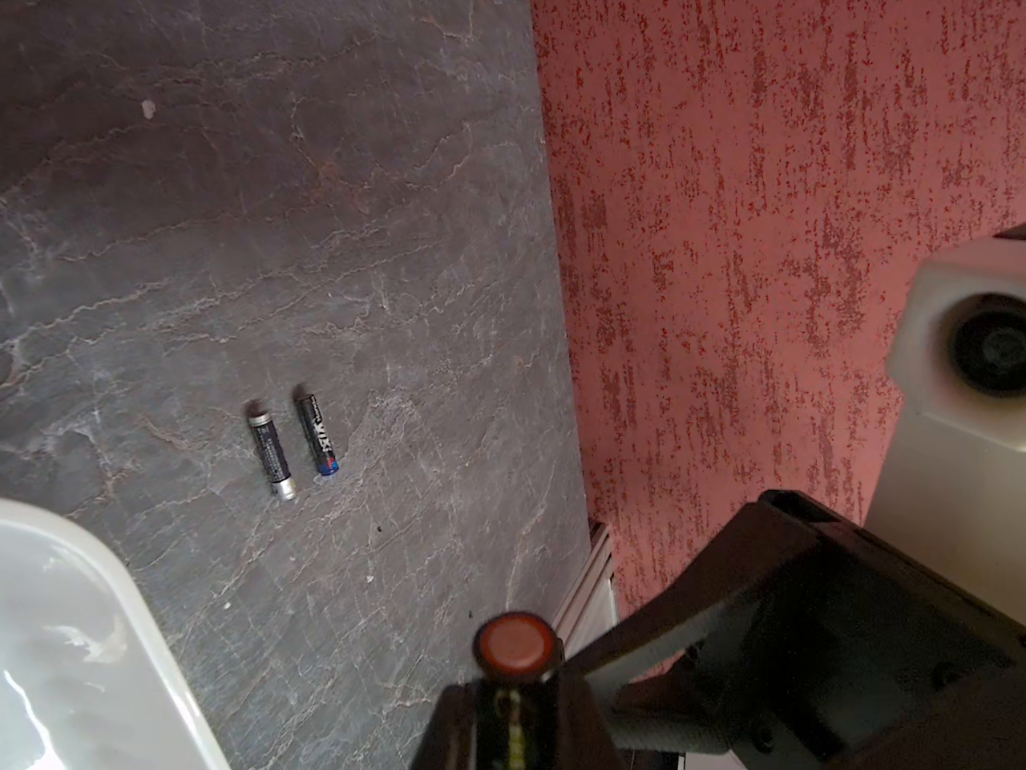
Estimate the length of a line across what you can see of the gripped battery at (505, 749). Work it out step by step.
Physical span ≈ 1.1 cm
Endpoints: (476, 749), (554, 749)
Apparent span = 554 - 476 = 78 px
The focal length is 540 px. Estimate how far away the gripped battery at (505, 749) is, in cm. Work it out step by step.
Depth = focal length * physical span / apparent span = 540 * 1.1 / 78 = 7.6 cm
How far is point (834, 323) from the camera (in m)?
0.584
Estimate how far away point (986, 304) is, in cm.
10.1
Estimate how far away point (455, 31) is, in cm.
44.0
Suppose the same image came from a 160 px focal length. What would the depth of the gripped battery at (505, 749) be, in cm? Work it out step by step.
Depth = focal length * physical span / apparent span = 160 * 1.1 / 78 = 2.3 cm
